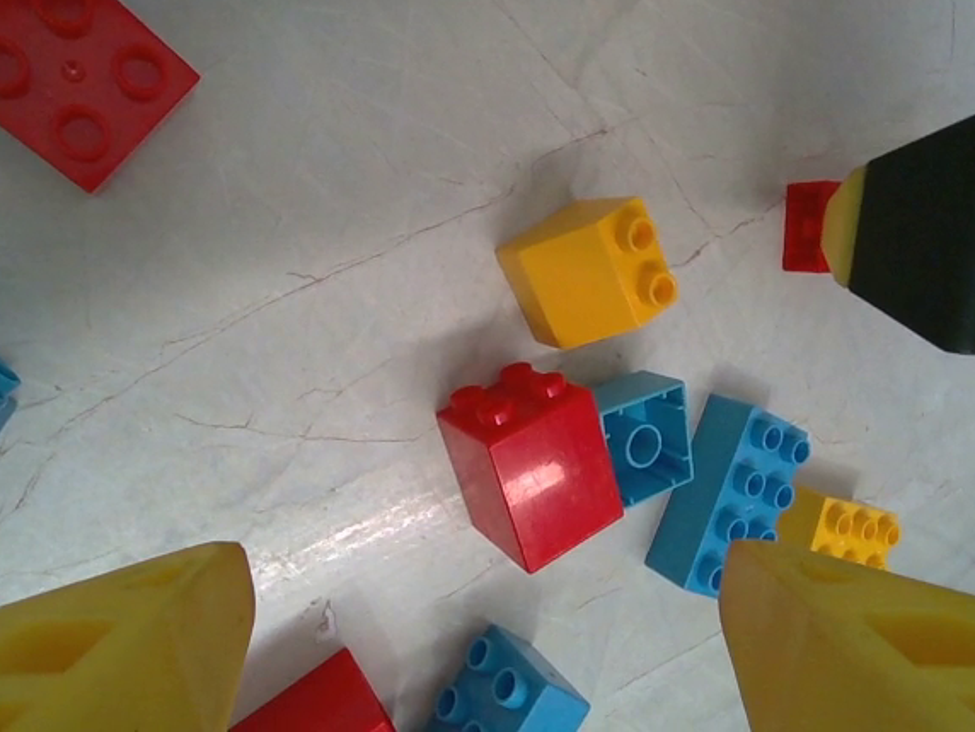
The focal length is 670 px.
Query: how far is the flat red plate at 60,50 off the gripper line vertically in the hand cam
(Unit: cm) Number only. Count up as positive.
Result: 6.4
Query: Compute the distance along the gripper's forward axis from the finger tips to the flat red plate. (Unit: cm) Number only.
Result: 6.3
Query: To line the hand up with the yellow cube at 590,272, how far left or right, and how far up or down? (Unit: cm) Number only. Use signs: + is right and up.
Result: [2.8, 0.8]
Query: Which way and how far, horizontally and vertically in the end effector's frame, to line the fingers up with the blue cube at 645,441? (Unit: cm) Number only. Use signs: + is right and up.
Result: [4.9, -4.6]
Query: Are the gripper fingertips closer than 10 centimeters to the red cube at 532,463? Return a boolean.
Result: true
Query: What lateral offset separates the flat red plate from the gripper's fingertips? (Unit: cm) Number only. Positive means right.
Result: -7.7
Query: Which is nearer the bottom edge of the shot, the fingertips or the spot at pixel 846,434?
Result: the fingertips
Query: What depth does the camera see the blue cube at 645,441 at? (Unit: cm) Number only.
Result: 19.9
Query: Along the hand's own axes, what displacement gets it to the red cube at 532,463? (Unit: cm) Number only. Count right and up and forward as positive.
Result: [1.2, -3.0, 6.5]
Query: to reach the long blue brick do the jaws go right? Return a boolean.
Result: true
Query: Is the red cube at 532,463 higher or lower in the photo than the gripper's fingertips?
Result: higher
